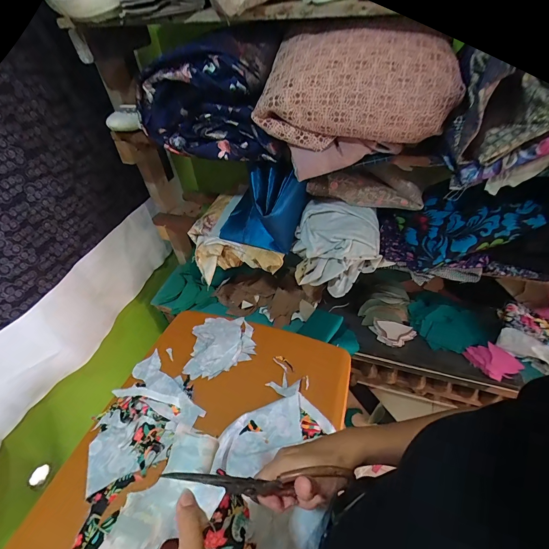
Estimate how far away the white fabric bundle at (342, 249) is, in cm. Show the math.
Opposite edges: (335, 200), (335, 298)
Actual span ≈ 22.7 cm
Apparent span = 298 - 200 = 98 px
Focal length ≈ 310 px
Distance from the camera = focal length × actual span / apparent span = 310 × 22.7 / 98 = 71.8 cm
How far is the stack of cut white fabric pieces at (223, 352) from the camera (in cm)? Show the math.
Opposite edges: (191, 352), (255, 352)
Actual span ≈ 15.6 cm
Apparent span = 255 - 191 = 64 px
Distance from the camera = focal length × actual span / apparent span = 310 × 15.6 / 64 = 75.6 cm
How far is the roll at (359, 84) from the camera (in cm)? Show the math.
Opposite edges: (254, 107), (465, 91)
Actual span ≈ 35.6 cm
Apparent span = √((465 - 254)² + (107 - 91)²) = 212 px
Distance from the camera = focal length × actual span / apparent span = 310 × 35.6 / 212 = 52.1 cm
